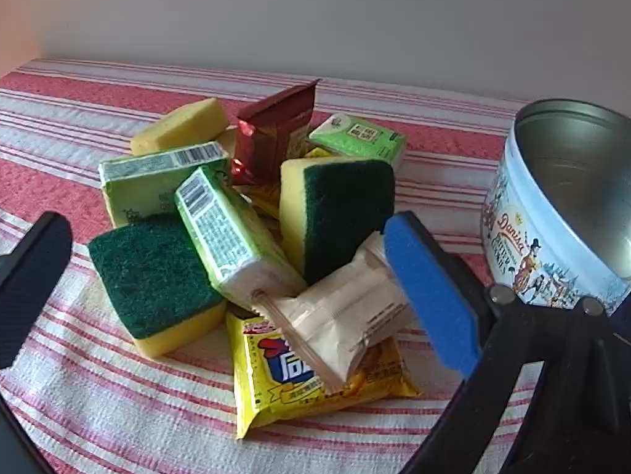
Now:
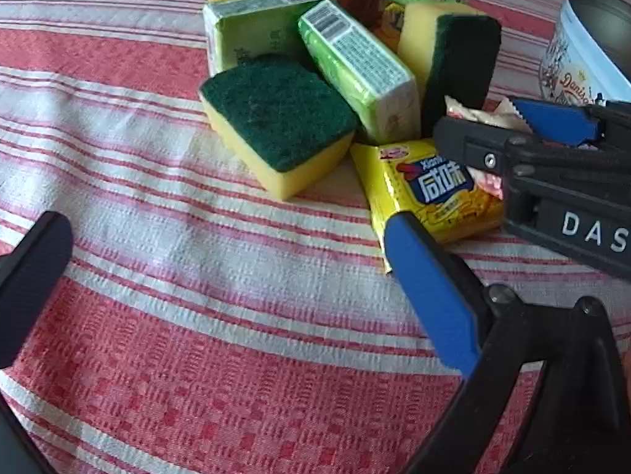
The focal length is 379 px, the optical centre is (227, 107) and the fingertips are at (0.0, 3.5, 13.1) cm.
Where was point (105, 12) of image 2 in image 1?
[44, 142]
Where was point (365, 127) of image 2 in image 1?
[231, 300]
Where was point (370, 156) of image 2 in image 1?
[236, 328]
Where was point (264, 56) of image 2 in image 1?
[154, 216]
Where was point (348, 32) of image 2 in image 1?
[209, 207]
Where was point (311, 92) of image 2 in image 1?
[185, 261]
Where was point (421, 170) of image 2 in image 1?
[284, 347]
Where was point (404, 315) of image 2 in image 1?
out of view
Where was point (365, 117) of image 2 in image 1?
[223, 293]
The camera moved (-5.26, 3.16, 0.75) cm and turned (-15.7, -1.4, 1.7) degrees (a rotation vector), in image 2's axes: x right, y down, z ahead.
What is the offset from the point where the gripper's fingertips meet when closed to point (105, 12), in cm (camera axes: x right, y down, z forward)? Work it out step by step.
Match in image 1: (44, 142)
Lens distortion: too large to triangulate
Depth by eye ≈ 30.4 cm
Right of the camera ≈ -10.4 cm
Down from the camera ≈ -8.1 cm
From the fingertips = (right, down, depth) - fingertips = (-10.4, -8.1, 30.4) - (0.0, 3.5, 13.1) = (-10.4, -11.6, 17.3) cm
If I closed now, would that point be between the fingertips? no
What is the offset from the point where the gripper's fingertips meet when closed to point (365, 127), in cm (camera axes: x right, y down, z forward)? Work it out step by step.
Match in image 1: (231, 300)
Lens distortion: large, but it mostly cancels out here
Without the rotation = (231, 300) rotated by (15.7, 1.4, -1.7) degrees = (243, 182)
Disparity in x = 243 - 365 = -122 px
Pixels from centre = 243 - 227 = 16 px
Depth = (focal length × move right - pixels from centre × move ahead) / disparity = (379 × (-5.26) - 16 × 0.75) / (-122) = (-1993.54 - 12) / (-122) = -2005.54 / (-122) = 16.4 cm
Right of the camera ≈ 6.3 cm
Down from the camera ≈ 0.9 cm
From the fingertips = (right, down, depth) - fingertips = (6.3, 0.9, 16.4) - (0.0, 3.5, 13.1) = (6.3, -2.6, 3.3) cm
If I closed now, would that point be between the fingertips? no
